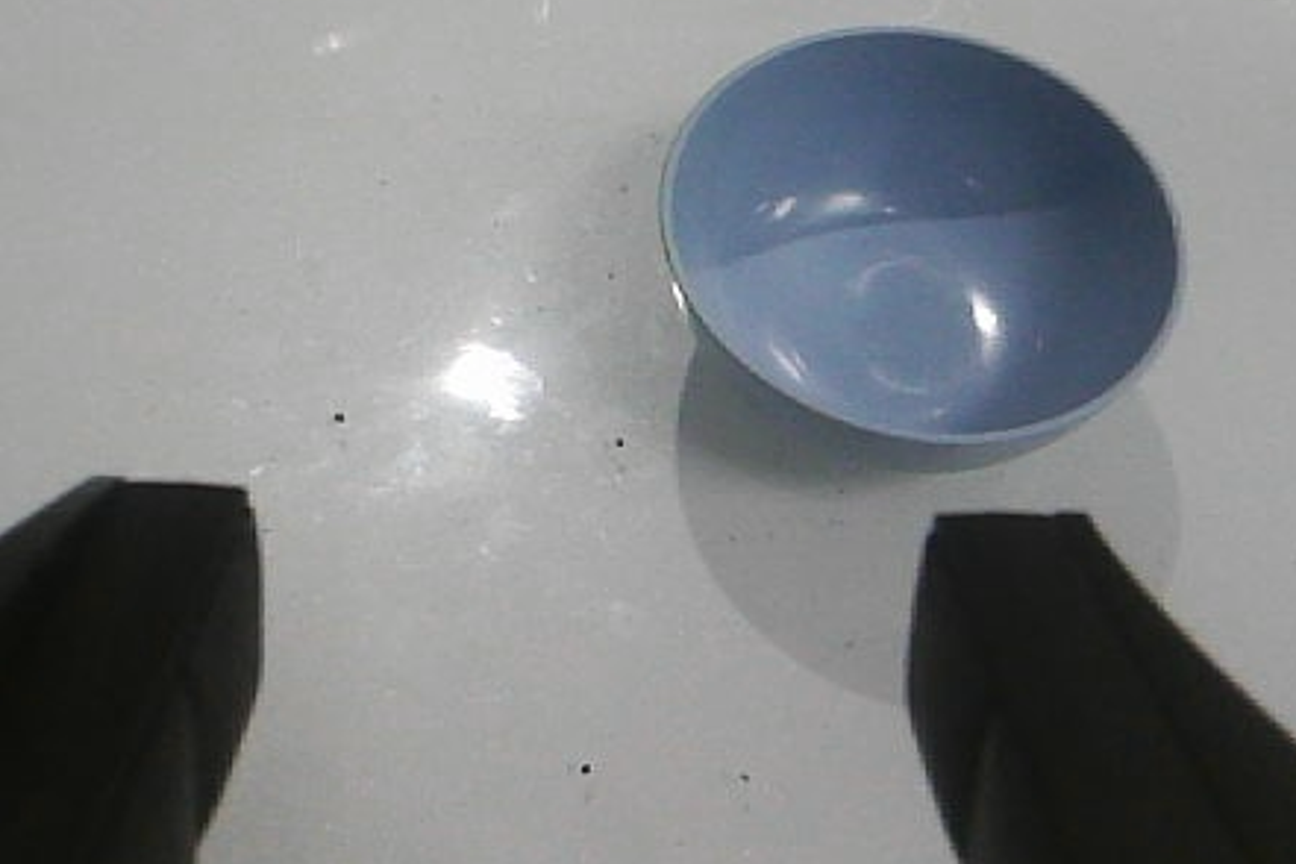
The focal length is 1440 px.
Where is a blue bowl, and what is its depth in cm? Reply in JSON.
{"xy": [912, 227], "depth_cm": 43.3}
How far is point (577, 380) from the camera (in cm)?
40.9
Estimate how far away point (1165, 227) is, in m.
0.376
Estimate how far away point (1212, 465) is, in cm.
39.8
